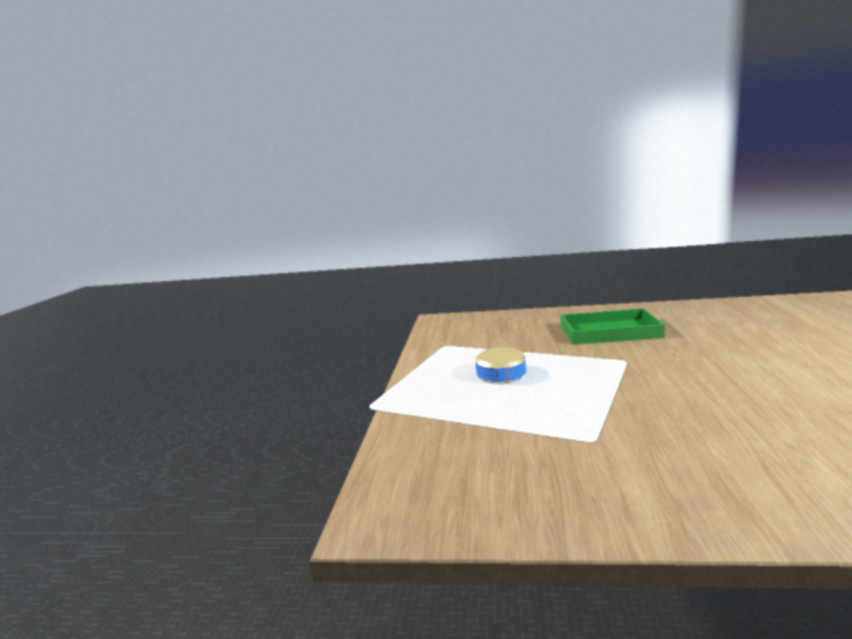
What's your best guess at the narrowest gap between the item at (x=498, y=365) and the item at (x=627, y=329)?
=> 0.148 m
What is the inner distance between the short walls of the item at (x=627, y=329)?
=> 0.161 m
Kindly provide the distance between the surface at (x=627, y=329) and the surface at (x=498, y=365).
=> 0.301 m
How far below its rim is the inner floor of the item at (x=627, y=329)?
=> 0.022 m
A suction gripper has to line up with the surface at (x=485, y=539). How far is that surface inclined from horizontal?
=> 0°
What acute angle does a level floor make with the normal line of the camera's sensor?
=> 17°
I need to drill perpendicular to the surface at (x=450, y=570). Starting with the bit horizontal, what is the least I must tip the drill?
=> 0°
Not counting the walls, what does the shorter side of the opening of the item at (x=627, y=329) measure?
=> 0.105 m
